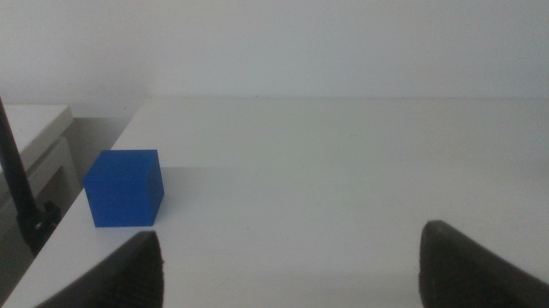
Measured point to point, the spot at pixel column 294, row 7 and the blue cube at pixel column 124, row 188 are 13.5 inches apart.
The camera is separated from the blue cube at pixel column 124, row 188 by 14.5 inches.
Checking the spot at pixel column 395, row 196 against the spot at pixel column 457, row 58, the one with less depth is the spot at pixel column 395, row 196.
